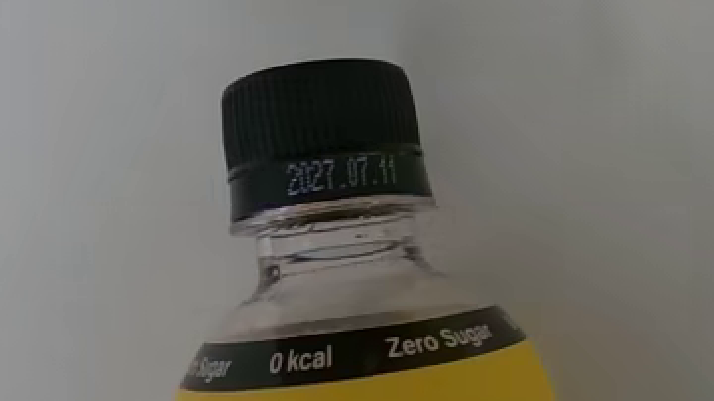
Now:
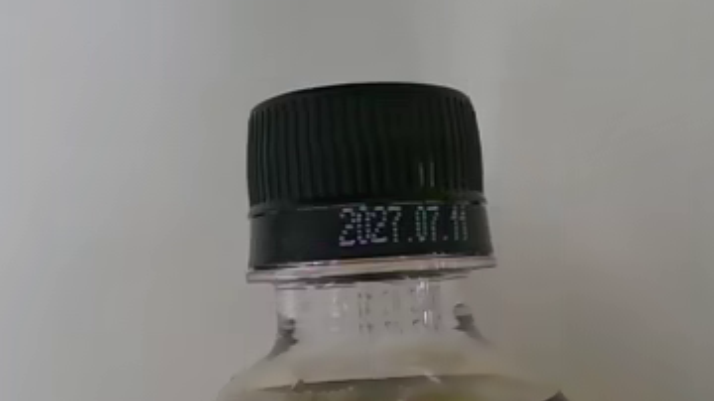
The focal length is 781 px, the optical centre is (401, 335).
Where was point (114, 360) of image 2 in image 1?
[100, 314]
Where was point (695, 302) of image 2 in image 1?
[637, 240]
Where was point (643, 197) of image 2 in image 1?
[585, 141]
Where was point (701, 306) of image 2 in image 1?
[642, 244]
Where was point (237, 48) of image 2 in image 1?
[199, 14]
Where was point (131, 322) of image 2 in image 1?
[114, 278]
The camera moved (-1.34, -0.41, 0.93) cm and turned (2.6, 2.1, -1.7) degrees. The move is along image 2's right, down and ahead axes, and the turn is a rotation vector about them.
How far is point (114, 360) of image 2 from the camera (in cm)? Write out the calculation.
Match in image 1: (100, 314)
Lens distortion: small
Corrected for the turn = (100, 314) rotated by (-2.6, -2.1, 1.7) degrees = (67, 340)
Disparity in x = 67 − 114 = -47 px
Pixels from centre = 67 − 401 = -334 px
Depth = (focal length × move right − pixels from centre × move ahead) ÷ disparity = (781 × (-1.34) − (-334) × 0.93) ÷ (-47) = (-1046.54 − (-310.62)) ÷ (-47) = -735.92 ÷ (-47) = 15.7 cm
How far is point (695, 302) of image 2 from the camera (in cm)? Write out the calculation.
Match in image 1: (637, 240)
Lens distortion: small
Corrected for the turn = (637, 240) rotated by (-2.6, -2.1, 1.7) degrees = (607, 283)
Disparity in x = 607 − 695 = -88 px
Pixels from centre = 607 − 401 = 206 px
Depth = (focal length × move right − pixels from centre × move ahead) ÷ disparity = (781 × (-1.34) − 206 × 0.93) ÷ (-88) = (-1046.54 − 191.58) ÷ (-88) = -1238.12 ÷ (-88) = 14.1 cm
